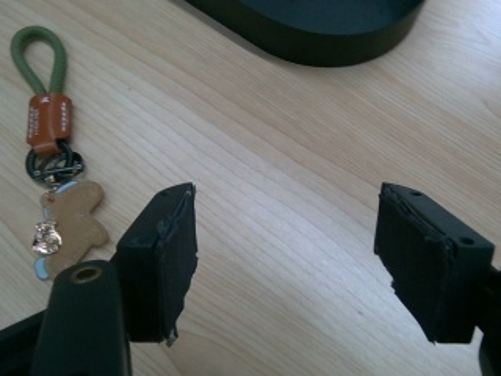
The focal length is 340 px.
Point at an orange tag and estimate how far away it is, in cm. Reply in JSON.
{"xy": [49, 112], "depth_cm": 20.5}
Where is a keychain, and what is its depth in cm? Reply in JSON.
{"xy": [68, 232], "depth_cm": 18.7}
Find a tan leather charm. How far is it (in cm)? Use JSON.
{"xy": [71, 204], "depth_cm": 19.1}
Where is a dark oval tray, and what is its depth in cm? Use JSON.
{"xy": [320, 33], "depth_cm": 20.7}
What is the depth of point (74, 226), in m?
0.188
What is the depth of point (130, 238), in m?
0.071
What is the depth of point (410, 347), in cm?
17.1
